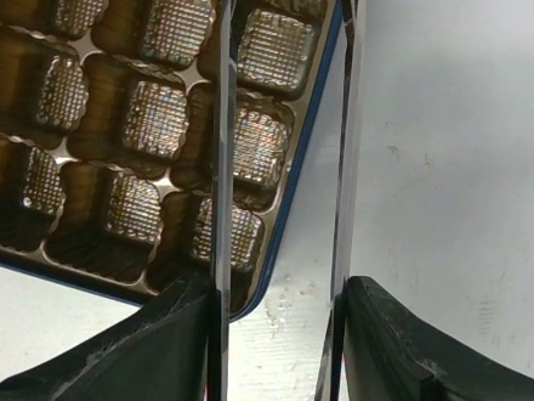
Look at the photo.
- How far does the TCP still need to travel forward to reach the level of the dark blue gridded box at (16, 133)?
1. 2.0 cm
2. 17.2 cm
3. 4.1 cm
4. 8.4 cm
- 4.
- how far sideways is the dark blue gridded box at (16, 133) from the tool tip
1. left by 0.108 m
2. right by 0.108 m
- 1.
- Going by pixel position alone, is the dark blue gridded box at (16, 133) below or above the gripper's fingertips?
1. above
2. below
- 1.
